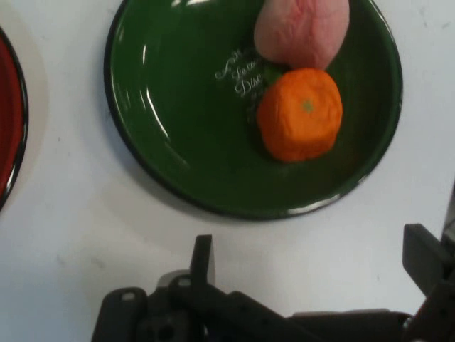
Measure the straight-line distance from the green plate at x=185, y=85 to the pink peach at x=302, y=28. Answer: 0.099 metres
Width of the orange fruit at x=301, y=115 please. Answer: 0.063 metres
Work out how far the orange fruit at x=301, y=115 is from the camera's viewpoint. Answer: 0.298 metres
